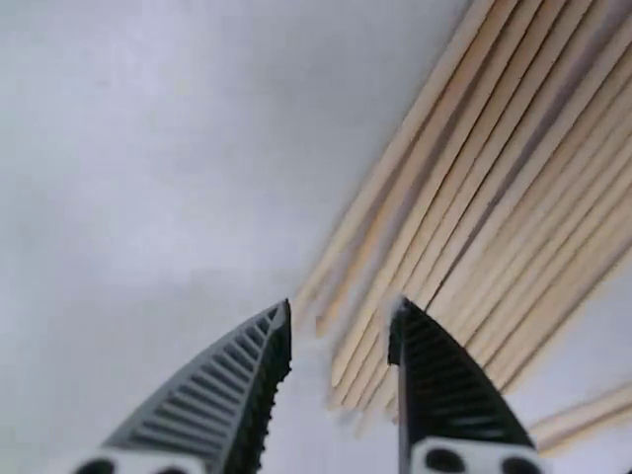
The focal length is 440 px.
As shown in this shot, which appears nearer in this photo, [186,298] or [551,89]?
[551,89]

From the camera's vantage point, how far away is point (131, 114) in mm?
155

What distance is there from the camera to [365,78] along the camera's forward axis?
0.148 m

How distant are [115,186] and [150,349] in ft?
0.232

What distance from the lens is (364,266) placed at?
0.171 meters

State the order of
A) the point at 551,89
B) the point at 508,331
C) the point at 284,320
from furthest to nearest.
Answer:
the point at 508,331, the point at 551,89, the point at 284,320

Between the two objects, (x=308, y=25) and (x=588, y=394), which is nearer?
(x=308, y=25)

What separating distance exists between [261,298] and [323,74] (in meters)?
0.088

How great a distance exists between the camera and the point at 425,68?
0.147 m

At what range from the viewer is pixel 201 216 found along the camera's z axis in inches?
6.59

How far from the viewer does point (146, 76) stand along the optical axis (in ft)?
0.494

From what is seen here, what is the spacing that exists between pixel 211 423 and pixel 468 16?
136mm

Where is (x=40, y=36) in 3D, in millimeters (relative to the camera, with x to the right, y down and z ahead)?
(-91, -66, 147)

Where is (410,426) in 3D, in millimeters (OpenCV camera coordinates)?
(18, 36, 84)

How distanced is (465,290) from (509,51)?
0.085 meters

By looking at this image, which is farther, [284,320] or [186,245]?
[186,245]

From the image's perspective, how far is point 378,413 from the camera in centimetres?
19.5

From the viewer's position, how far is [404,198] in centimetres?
16.1

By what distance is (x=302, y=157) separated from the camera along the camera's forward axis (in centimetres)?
15.8

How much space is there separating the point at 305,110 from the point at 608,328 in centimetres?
14.6

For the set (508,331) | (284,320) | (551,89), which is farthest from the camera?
(508,331)

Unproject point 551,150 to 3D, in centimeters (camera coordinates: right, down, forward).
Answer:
(8.1, -3.0, 15.4)

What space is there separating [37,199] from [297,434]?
0.145 metres
